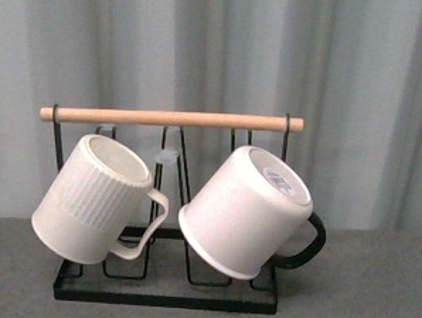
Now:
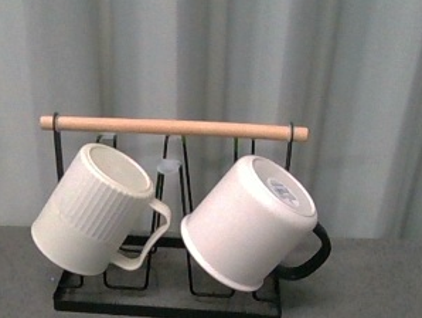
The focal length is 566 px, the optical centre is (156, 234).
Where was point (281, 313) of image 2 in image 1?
[277, 301]
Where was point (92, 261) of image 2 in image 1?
[92, 251]
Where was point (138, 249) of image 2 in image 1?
[136, 239]
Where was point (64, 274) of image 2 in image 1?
[64, 264]
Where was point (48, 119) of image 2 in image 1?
[48, 111]
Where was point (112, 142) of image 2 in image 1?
[111, 133]
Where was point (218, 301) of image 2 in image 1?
[216, 290]
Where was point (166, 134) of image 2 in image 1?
[164, 125]
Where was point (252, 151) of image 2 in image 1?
[249, 141]
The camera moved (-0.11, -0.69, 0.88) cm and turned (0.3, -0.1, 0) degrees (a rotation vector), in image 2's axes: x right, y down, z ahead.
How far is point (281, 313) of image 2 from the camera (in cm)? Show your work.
Same point in image 1: (277, 301)
Lens distortion: small
With the camera's turn undone = (277, 301) rotated by (-0.3, 0.1, 0) degrees = (278, 304)
Disparity in y = 304 - 313 = -9 px, too small to triangulate
Depth: about 54.2 cm
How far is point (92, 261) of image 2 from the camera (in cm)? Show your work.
Same point in image 1: (92, 251)
Lens distortion: small
With the camera's turn undone = (92, 251) rotated by (-0.3, 0.1, 0) degrees = (93, 254)
Disparity in y = 254 - 261 = -7 px, too small to triangulate
Depth: about 51.1 cm
